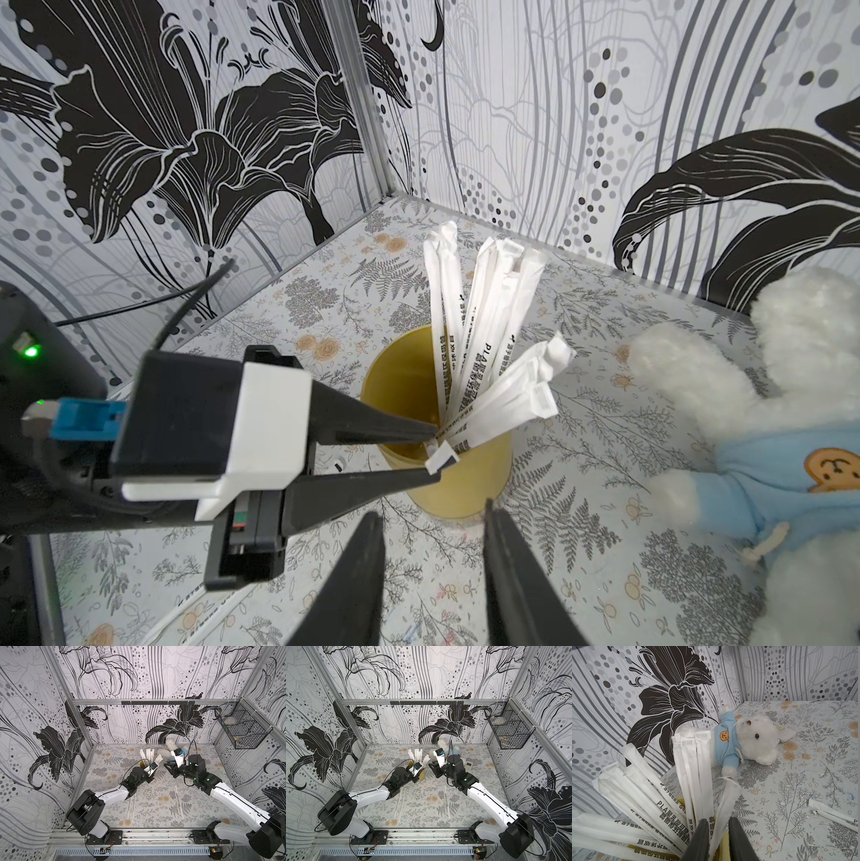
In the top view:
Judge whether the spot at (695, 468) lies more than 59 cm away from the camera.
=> no
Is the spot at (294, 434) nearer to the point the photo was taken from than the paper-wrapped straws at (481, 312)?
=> yes
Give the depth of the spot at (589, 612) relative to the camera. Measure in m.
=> about 0.290 m
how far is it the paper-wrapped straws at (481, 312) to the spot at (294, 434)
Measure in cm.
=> about 18.4 cm
